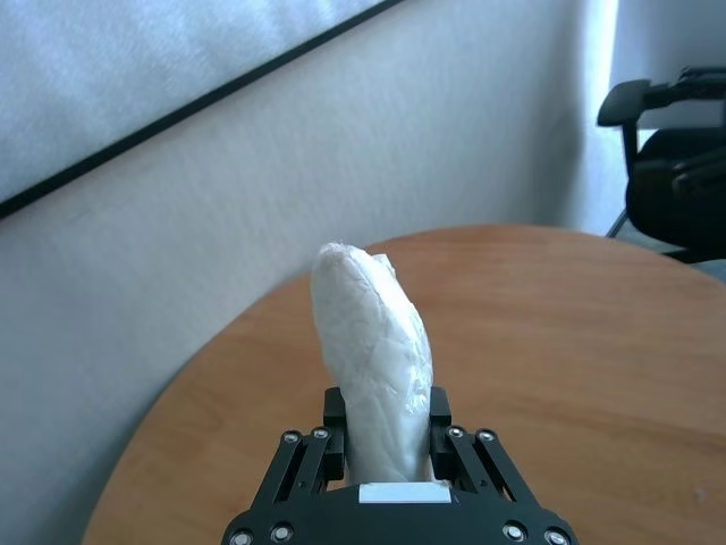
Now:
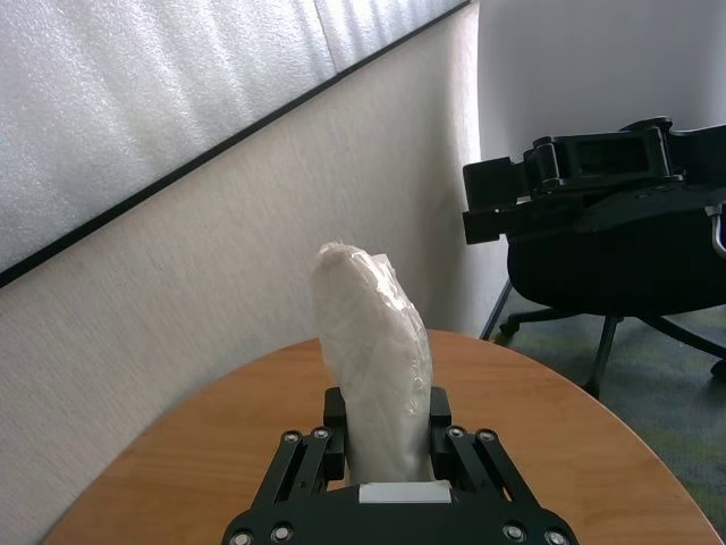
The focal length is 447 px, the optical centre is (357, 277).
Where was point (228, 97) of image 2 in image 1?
out of view
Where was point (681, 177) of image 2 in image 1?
out of view
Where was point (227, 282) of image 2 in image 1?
[340, 171]
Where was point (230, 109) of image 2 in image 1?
out of view
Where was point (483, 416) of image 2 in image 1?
[611, 308]
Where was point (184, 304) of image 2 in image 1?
[300, 186]
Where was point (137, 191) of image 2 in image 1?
[268, 61]
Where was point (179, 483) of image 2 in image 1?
[292, 343]
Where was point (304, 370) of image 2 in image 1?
[414, 258]
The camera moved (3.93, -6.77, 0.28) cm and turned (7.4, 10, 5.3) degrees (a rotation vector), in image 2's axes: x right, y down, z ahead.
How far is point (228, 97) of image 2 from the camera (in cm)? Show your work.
In image 1: out of view, so can't triangulate
Estimated depth ~ 58.2 cm
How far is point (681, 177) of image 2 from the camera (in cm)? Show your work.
In image 1: out of view, so can't triangulate
Estimated depth ~ 16.5 cm
